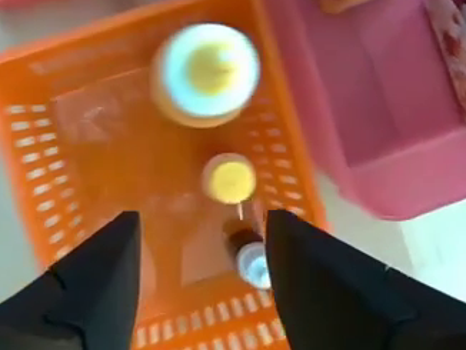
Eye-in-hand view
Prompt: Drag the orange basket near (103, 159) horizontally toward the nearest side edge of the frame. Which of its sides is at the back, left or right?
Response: right

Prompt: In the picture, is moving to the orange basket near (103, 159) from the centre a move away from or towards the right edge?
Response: away from

